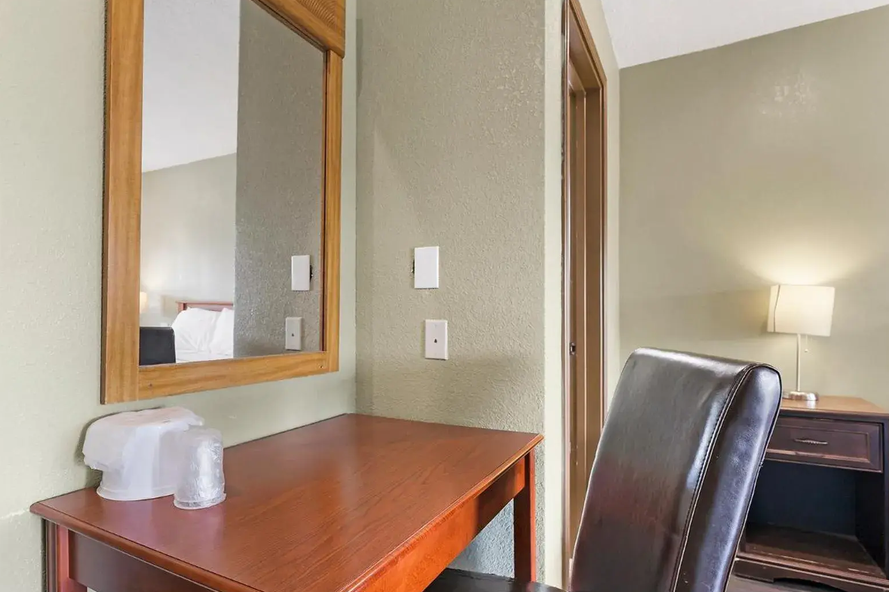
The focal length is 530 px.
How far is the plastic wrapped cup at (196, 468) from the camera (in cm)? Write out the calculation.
Edge pixels: (198, 426), (198, 509)
Real span ≈ 13.5 cm
Span in pixels = 509 − 426 = 83 px
Depth = focal length × real span ÷ span in pixels = 530 × 13.5 ÷ 83 = 86.2 cm
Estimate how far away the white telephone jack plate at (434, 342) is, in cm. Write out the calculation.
Edge pixels: (436, 319), (436, 359)
Real span ≈ 11.6 cm
Span in pixels = 359 − 319 = 40 px
Depth = focal length × real span ÷ span in pixels = 530 × 11.6 ÷ 40 = 153.7 cm
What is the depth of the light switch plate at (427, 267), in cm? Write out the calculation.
Edge pixels: (426, 246), (426, 289)
Real span ≈ 12.3 cm
Span in pixels = 289 − 246 = 43 px
Depth = focal length × real span ÷ span in pixels = 530 × 12.3 ÷ 43 = 151.6 cm
